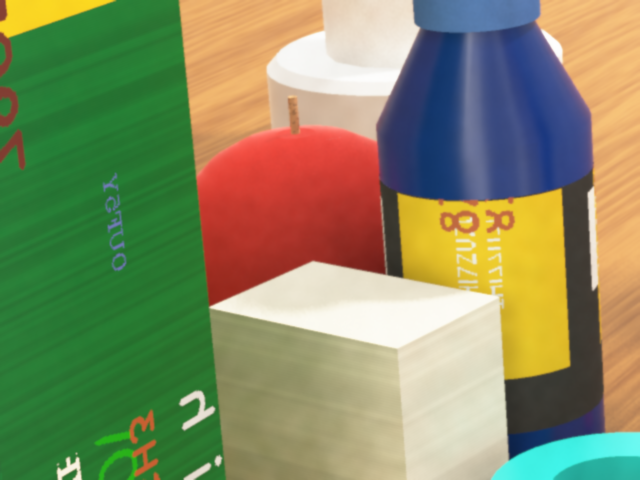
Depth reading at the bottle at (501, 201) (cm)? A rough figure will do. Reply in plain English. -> The bottle at (501, 201) has a depth from the camera of 54 cm.
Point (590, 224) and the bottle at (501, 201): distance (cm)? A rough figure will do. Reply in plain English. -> distance from point (590, 224) to the bottle at (501, 201) is roughly 3 cm
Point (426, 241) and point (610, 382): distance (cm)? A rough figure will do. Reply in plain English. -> The direct distance between point (426, 241) and point (610, 382) works out to 10 cm.
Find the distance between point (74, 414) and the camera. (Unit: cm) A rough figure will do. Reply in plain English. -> The depth of point (74, 414) is 40 cm.
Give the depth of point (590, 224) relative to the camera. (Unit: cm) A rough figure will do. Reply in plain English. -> Point (590, 224) lies at roughly 56 cm from the camera.
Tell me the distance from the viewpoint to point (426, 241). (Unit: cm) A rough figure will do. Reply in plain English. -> The distance between the lens and point (426, 241) is 55 cm.
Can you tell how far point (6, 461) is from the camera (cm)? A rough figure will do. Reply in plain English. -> As far as I can tell, point (6, 461) is 38 cm from the camera.
